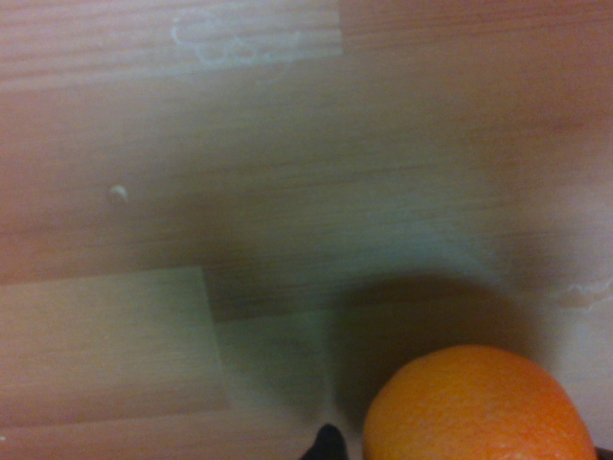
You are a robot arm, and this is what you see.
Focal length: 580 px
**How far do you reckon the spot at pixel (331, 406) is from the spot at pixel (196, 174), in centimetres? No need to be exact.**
Just about 6 centimetres.

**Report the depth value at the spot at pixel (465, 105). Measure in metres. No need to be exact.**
Close to 0.11 metres.

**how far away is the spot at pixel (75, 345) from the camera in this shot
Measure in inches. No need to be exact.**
About 5 inches from the camera.

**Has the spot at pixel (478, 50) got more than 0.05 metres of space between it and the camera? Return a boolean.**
True

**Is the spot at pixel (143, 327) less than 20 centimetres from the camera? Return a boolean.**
True

